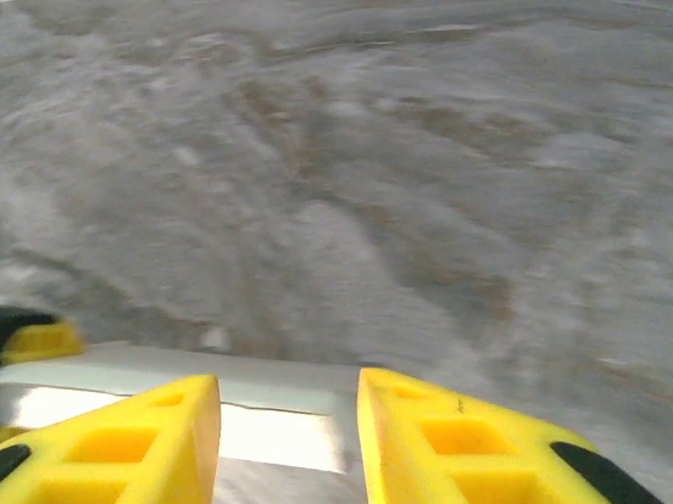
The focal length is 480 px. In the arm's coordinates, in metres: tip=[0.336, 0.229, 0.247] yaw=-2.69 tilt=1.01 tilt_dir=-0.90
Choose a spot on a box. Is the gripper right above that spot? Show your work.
Box: at (112, 391)
Going straight down, the gripper lands at: (418, 455)
Offset right in the picture ≈ -0.115 m
Offset up in the picture ≈ 0.024 m
Picture right, in the arm's axes = (cos(yaw), sin(yaw)) = (cos(-2.69), sin(-2.69)) = (-0.900, -0.436)
Picture up, in the arm's axes = (-sin(yaw), cos(yaw)) = (0.436, -0.900)
Move = offset right * picture right + offset up * picture up = -0.115 * (-0.900, -0.436) + 0.024 * (0.436, -0.900) = (0.114, 0.029) m
Goal = tip + move = (0.336, 0.229) + (0.114, 0.029) = (0.450, 0.258) m
Length of the move = sqrt(0.114^2 + 0.029^2) = 0.118 m
Lined up (within 0.02 m)? 0.118 >= 0.02, so no
